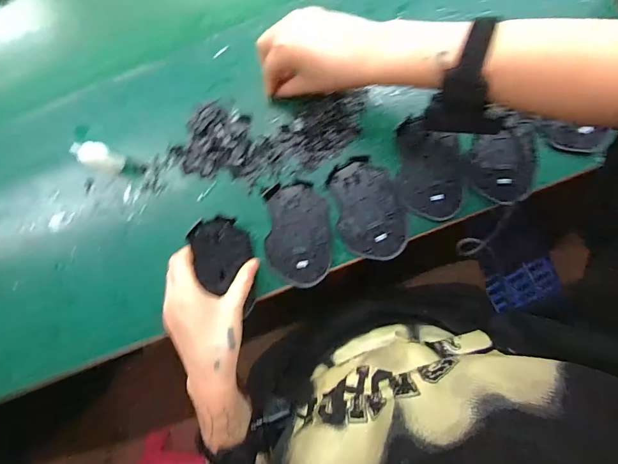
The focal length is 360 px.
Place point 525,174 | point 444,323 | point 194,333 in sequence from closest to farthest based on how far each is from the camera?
1. point 194,333
2. point 525,174
3. point 444,323

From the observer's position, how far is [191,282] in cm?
34.7

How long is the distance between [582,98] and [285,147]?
0.261 m

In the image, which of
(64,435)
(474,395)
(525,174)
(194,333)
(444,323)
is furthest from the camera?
(64,435)

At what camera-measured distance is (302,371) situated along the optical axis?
518 mm

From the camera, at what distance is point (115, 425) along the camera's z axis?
1.062 metres

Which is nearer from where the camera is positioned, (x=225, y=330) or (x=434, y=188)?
(x=225, y=330)

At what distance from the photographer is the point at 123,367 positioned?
1.095 m

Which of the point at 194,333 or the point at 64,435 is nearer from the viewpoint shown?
the point at 194,333

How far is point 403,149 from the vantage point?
408 millimetres

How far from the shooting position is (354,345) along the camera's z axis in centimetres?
44.8

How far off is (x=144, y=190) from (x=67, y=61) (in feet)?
0.594

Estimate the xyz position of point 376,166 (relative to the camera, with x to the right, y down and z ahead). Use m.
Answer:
(0.075, -0.074, 0.404)

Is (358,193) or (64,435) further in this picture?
(64,435)

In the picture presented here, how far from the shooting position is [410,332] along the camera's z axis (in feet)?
1.501

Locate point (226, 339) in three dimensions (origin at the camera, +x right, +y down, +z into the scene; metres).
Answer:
(-0.080, 0.105, 0.344)

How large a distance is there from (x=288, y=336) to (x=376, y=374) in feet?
0.601

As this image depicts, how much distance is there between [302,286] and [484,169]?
24.1cm

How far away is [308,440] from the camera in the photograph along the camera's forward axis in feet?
1.017

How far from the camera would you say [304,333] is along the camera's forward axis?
0.534 meters

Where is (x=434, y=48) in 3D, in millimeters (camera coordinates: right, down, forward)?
(101, -148, 291)

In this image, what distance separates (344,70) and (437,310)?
355 mm

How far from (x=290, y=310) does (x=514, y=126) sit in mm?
374
